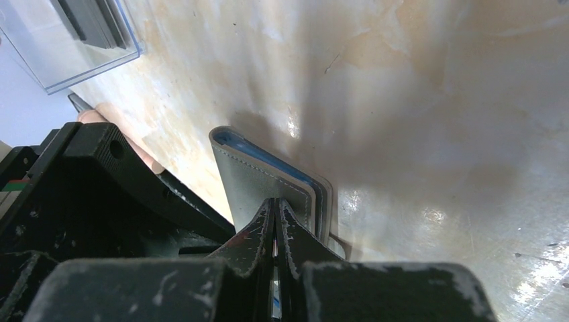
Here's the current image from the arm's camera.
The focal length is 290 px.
Query: how far away is the spot at (229, 69) from the camera in this shot
Answer in a sentence.
Result: The picture puts the spot at (229, 69) at a depth of 0.136 meters.
Query: how far away is the spot at (118, 162) from the camera in this shot
Answer in a sentence.
Result: The picture puts the spot at (118, 162) at a depth of 0.111 meters.
Query: how far away is the spot at (323, 260) from the camera in this shot
Answer in a sentence.
Result: The picture puts the spot at (323, 260) at a depth of 0.074 meters.
Query: how far away is the spot at (104, 256) from the camera in this shot
Answer in a sentence.
Result: The picture puts the spot at (104, 256) at a depth of 0.122 meters.
Query: how far away is the spot at (396, 145) from the camera in this shot
Answer in a sentence.
Result: The picture puts the spot at (396, 145) at a depth of 0.093 meters.
Query: how far away is the spot at (409, 82) from the camera in this shot
Answer in a sentence.
Result: The picture puts the spot at (409, 82) at a depth of 0.078 meters.
Query: What's the depth of the spot at (376, 117) in this frame? Answer in a sentence.
Result: From the lens, the spot at (376, 117) is about 0.093 meters away.
